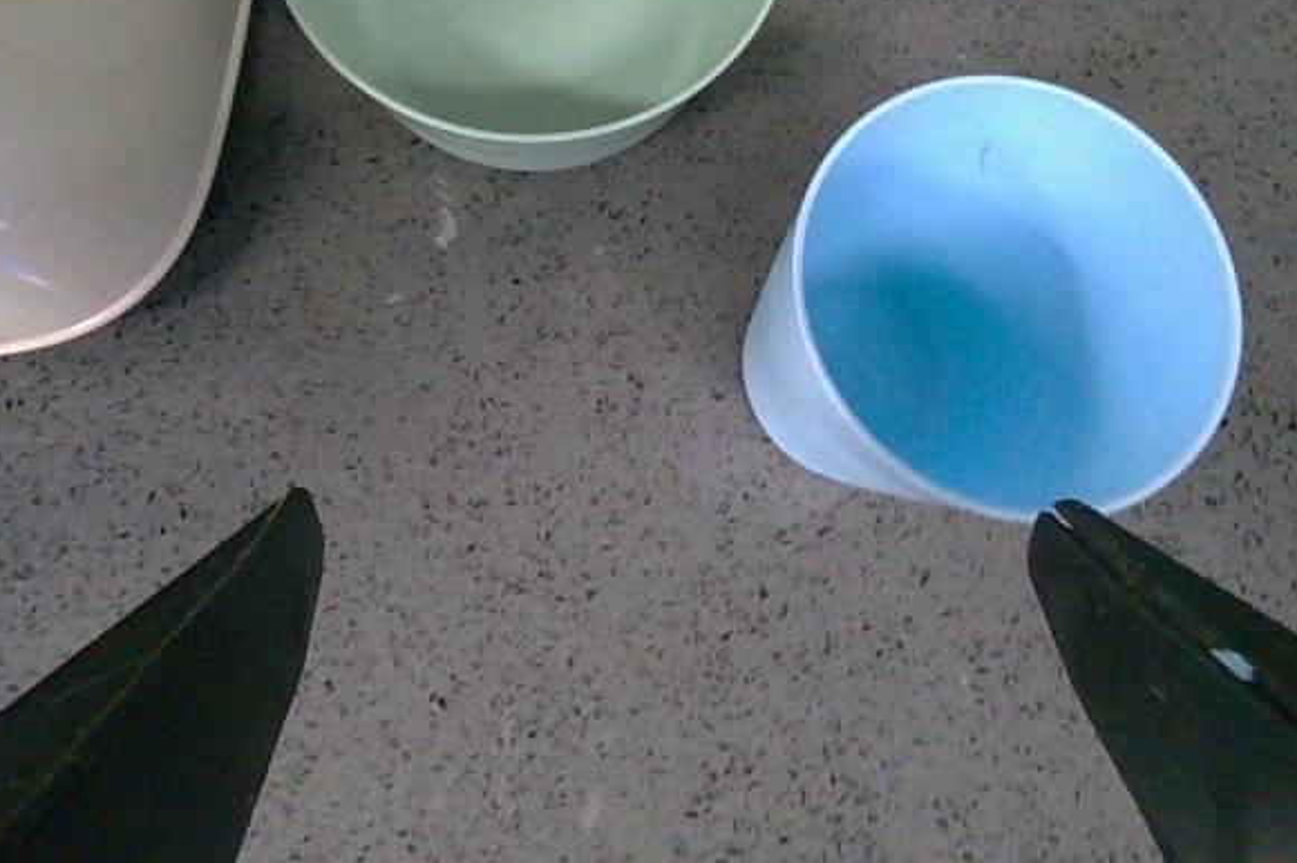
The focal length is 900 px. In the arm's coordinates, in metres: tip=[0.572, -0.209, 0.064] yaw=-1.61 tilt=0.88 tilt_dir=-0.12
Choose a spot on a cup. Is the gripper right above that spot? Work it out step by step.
Cup: pixel (996, 325)
Going straight down, the gripper lands at: (565, 597)
Gap right in the image ≈ 0.095 m
Gap up in the image ≈ 0.061 m
Image right, in the arm's axes = (cos(yaw), sin(yaw)) = (cos(-1.61), sin(-1.61)) = (-0.039, -0.999)
Image up, in the arm's axes = (-sin(yaw), cos(yaw)) = (0.999, -0.039)
Move = gap right * image right + gap up * image up = 0.095 * (-0.039, -0.999) + 0.061 * (0.999, -0.039) = (0.057, -0.097) m
Goal = tip + move = (0.572, -0.209) + (0.057, -0.097) = (0.629, -0.306) m
Length of the move = sqrt(0.057^2 + (-0.097)^2) = 0.113 m
Lined up (within 0.02 m)? 0.113 >= 0.02, so no
